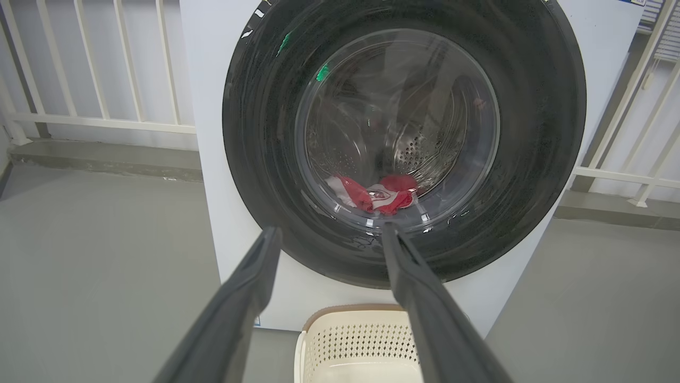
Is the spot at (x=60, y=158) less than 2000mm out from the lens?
yes
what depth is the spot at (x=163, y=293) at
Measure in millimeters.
572mm
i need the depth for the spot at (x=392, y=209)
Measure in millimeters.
440mm
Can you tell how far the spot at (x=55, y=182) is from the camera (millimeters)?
890mm
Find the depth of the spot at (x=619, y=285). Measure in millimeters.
776mm
